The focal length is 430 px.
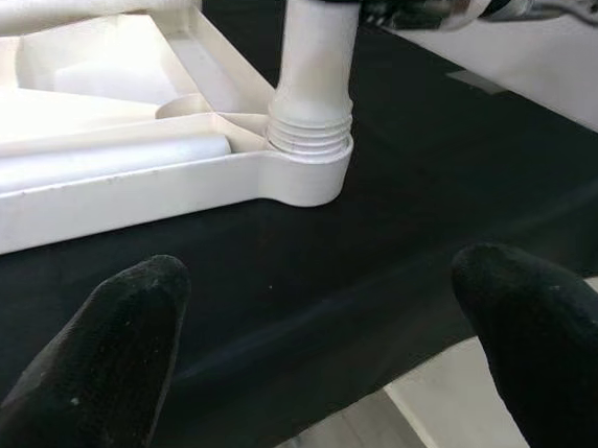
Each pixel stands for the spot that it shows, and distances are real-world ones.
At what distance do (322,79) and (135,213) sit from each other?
11.2 centimetres

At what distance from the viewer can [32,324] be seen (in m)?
0.174

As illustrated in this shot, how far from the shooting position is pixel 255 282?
0.204 m

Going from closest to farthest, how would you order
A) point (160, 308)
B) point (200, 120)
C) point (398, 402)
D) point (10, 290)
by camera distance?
point (160, 308) < point (10, 290) < point (200, 120) < point (398, 402)

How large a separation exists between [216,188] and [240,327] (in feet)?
0.244

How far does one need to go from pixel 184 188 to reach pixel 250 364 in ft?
0.296

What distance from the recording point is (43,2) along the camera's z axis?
334 mm

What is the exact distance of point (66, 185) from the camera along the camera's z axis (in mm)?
179

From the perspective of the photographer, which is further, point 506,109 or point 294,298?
point 506,109

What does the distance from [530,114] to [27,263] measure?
0.409 metres

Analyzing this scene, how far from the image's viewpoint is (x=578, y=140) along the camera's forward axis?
0.364 meters

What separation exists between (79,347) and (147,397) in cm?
1.6

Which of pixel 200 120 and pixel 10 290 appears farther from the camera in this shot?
pixel 200 120

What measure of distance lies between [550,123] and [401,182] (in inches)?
7.80

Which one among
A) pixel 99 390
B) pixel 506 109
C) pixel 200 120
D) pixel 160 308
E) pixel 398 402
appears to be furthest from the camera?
pixel 398 402

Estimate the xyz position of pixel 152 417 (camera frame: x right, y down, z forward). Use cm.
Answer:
(-2.6, 3.4, 7.4)

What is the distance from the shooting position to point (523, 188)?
0.975ft

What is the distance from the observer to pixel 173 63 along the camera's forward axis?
32.8 cm

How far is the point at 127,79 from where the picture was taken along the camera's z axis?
331 millimetres

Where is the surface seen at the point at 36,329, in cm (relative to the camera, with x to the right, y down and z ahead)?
(-10.8, 4.3, 17.3)

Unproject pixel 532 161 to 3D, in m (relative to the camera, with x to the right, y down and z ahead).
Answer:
(0.180, -0.049, 0.327)

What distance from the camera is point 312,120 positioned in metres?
0.213

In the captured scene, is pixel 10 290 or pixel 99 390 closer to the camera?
pixel 99 390
